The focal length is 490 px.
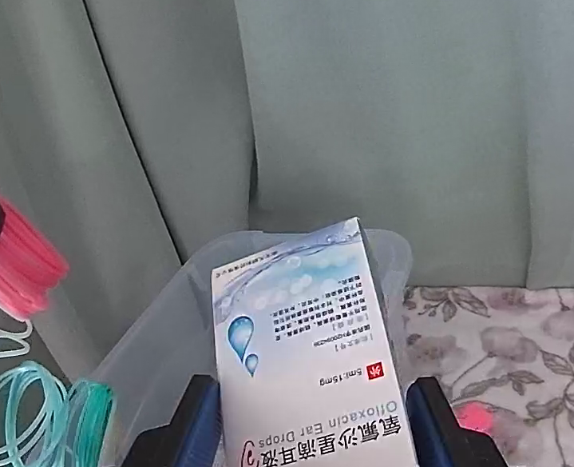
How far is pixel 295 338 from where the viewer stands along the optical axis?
113 mm

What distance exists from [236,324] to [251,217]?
42.4 centimetres

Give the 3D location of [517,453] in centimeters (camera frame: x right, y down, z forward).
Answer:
(19.1, 18.1, 34.4)

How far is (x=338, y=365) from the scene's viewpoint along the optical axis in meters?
0.10

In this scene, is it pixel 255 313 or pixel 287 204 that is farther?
pixel 287 204

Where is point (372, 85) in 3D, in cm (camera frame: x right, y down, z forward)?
(7.0, -12.2, 38.8)

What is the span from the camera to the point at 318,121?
1.392ft

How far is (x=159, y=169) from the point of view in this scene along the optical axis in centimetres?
48.1

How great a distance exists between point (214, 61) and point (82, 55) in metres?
0.12

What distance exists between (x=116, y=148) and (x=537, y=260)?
16.78 inches

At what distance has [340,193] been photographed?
47.5 centimetres

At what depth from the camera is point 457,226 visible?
47.0 cm

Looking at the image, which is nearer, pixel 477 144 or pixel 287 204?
pixel 477 144

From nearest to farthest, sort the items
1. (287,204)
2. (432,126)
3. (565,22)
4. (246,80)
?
(565,22), (432,126), (246,80), (287,204)

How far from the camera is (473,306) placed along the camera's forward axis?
50.4cm

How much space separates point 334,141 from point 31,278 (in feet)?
1.04

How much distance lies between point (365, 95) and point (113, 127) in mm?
231

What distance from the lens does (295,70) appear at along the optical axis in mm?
394

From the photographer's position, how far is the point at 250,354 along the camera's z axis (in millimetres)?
116

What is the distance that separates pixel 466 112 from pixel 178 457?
0.38 metres

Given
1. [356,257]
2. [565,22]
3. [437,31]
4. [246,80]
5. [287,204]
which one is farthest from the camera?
[287,204]

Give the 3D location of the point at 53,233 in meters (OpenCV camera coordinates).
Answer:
(-0.214, -0.001, 0.413)

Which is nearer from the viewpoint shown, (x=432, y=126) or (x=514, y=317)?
(x=432, y=126)
